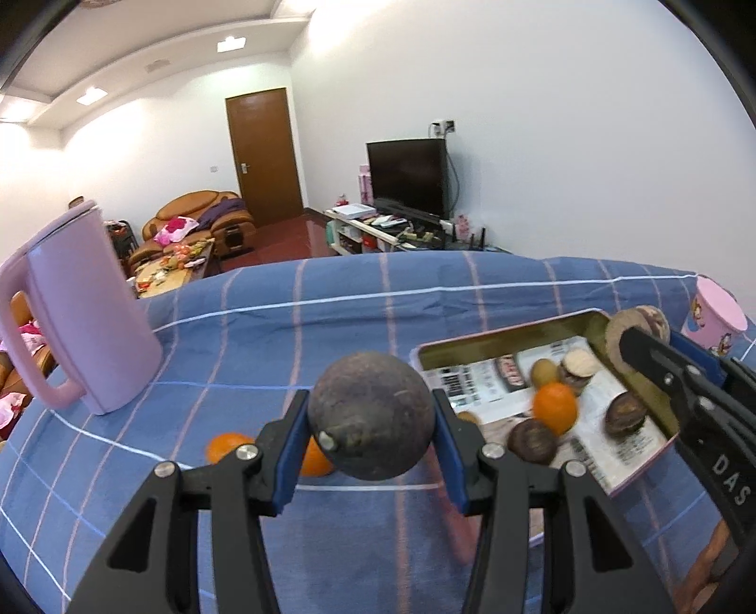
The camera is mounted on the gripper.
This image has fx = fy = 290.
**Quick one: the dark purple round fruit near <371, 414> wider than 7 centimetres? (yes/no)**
no

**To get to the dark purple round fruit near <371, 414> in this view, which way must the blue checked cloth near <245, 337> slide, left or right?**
right

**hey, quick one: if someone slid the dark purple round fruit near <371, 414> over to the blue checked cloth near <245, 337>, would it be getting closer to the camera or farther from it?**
farther

